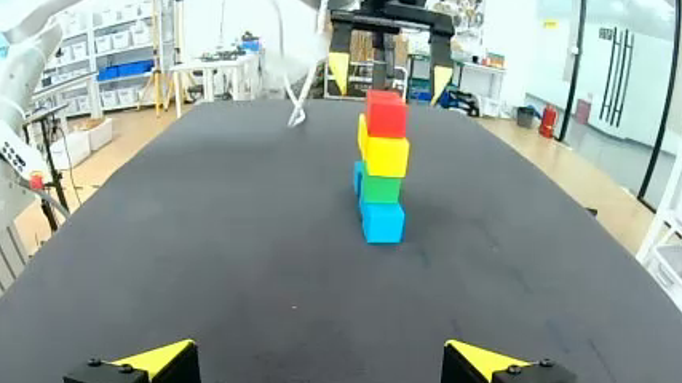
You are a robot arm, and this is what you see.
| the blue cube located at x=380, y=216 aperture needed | 3.5 cm |
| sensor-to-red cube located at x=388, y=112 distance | 26.3 cm |
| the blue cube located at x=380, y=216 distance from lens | 28.6 cm |
